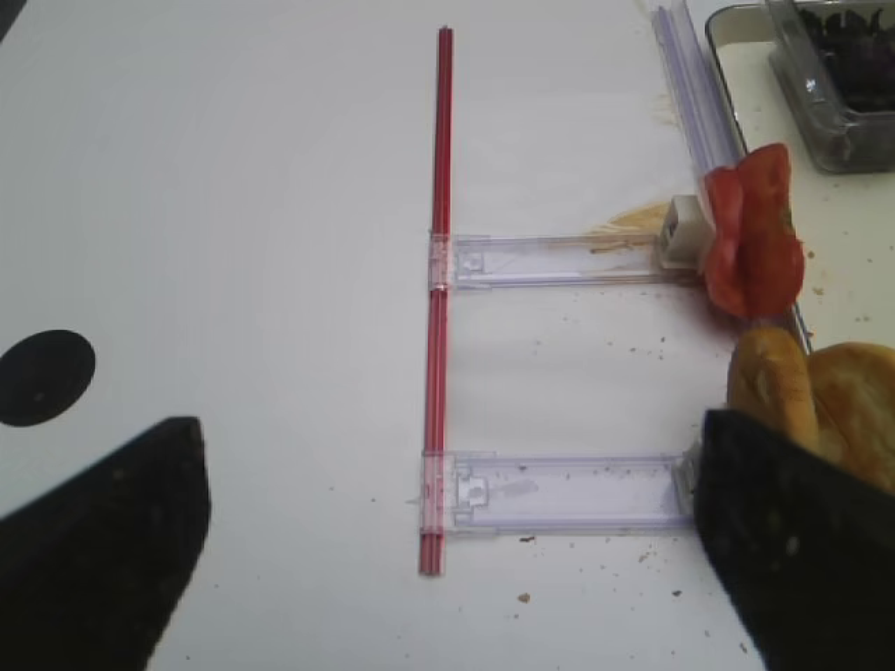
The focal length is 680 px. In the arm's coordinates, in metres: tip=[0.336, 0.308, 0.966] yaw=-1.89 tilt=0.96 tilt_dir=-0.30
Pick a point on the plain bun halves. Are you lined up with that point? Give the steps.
Plain bun halves: pixel (820, 406)
Where the gripper would land, going straight down: (462, 639)
Gap right in the picture ≈ 0.134 m
Gap up in the picture ≈ 0.065 m
Picture right, in the arm's axes = (cos(yaw), sin(yaw)) = (cos(-1.89), sin(-1.89)) = (-0.314, -0.949)
Picture up, in the arm's axes = (-sin(yaw), cos(yaw)) = (0.949, -0.314)
Move = gap right * picture right + gap up * picture up = 0.134 * (-0.314, -0.949) + 0.065 * (0.949, -0.314) = (0.020, -0.148) m
Target = tip + move = (0.336, 0.308) + (0.020, -0.148) = (0.356, 0.160) m
Distance to move = sqrt(0.020^2 + (-0.148)^2) = 0.149 m
Lined up (within 0.02 m)? 0.149 >= 0.02, so no
